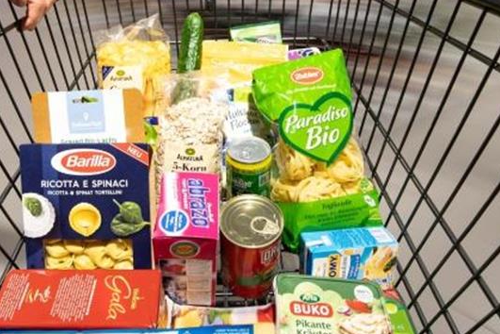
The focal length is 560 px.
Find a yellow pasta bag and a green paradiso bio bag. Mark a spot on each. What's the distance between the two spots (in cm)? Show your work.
Yellow pasta bag: at (135, 59), depth ~ 89.2 cm
Green paradiso bio bag: at (314, 139), depth ~ 69.5 cm
Gap in the image plane ~ 27.4 cm
Depth gap = 89.2 - 69.5 = 19.7 cm
Distance = sqrt(gap in the image plane**2 + depth gap**2) = sqrt(27.4**2 + 19.7**2) = 33.7 cm
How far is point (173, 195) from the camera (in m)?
0.605
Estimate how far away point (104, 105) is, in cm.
66.1
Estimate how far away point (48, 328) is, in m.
0.549
